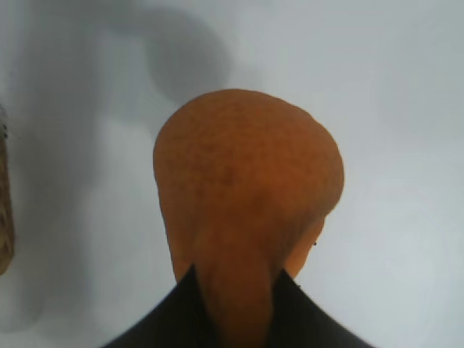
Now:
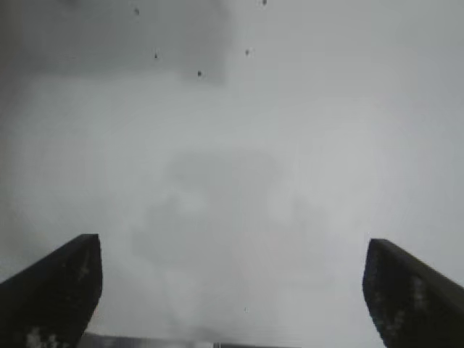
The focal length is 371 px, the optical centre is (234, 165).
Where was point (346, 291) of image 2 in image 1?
out of view
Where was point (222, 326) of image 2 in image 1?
out of view
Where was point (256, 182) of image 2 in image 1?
out of view
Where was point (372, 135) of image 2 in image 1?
out of view
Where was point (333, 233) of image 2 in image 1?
out of view
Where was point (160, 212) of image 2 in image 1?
out of view
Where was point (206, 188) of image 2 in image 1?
out of view
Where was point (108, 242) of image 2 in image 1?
out of view
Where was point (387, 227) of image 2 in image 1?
out of view
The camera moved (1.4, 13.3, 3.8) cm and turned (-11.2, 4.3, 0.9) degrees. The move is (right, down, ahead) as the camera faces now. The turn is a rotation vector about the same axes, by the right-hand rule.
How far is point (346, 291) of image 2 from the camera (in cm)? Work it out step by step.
Match in image 1: out of view, so can't triangulate
Estimated depth ~ 31.5 cm
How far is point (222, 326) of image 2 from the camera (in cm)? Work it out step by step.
Match in image 1: out of view, so can't triangulate
Estimated depth ~ 33.0 cm
